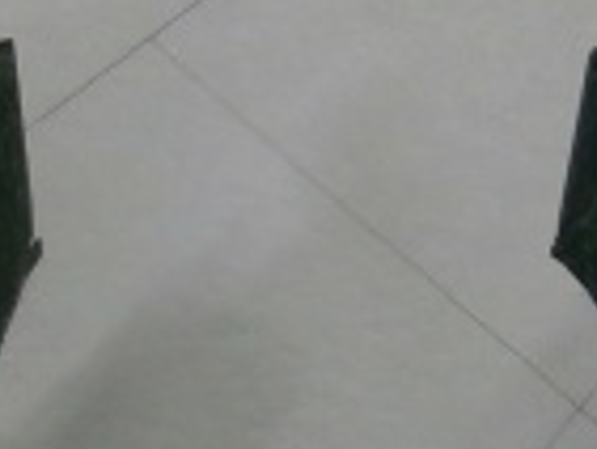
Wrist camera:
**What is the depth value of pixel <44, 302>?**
13.8 centimetres.

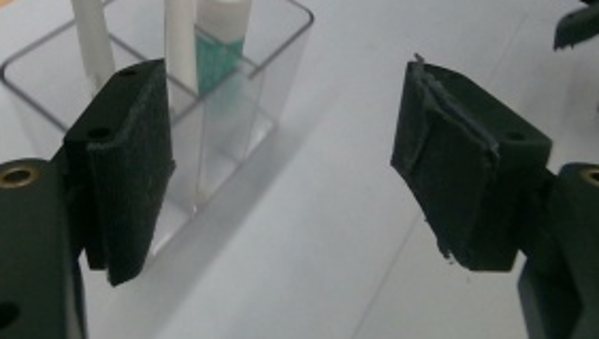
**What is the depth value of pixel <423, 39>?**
36.3 centimetres.

